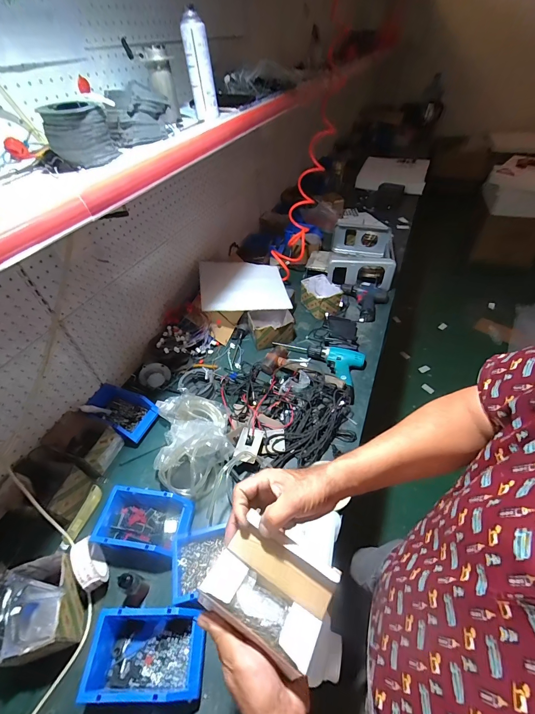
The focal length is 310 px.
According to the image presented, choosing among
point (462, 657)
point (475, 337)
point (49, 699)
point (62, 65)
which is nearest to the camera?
point (462, 657)

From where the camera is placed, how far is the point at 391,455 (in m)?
0.40

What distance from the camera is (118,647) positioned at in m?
0.58

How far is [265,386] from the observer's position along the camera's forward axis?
2.934ft

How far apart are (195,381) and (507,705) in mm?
883

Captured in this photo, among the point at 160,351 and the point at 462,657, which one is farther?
the point at 160,351

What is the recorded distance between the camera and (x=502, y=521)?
22.1cm

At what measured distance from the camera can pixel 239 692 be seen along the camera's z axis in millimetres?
315

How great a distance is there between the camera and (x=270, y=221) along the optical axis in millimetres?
1577

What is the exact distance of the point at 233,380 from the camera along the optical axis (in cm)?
95.5

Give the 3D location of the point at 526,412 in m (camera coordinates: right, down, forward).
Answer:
(0.243, 0.052, 0.289)

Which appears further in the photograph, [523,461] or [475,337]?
[475,337]

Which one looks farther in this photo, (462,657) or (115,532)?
(115,532)

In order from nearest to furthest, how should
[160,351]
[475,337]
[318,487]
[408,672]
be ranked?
[408,672] < [318,487] < [160,351] < [475,337]

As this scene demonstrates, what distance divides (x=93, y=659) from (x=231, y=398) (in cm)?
58.0

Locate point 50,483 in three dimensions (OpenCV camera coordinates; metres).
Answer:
(-0.523, 0.306, 0.746)

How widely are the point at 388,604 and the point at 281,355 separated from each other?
2.450 ft

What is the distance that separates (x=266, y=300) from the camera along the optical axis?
1.13 metres

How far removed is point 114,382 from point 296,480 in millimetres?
766

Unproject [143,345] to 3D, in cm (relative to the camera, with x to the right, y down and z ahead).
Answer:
(-41.8, -3.8, 104.6)

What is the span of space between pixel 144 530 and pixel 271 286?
2.902 ft

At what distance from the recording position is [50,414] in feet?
2.59

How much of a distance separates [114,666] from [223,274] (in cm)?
107.5
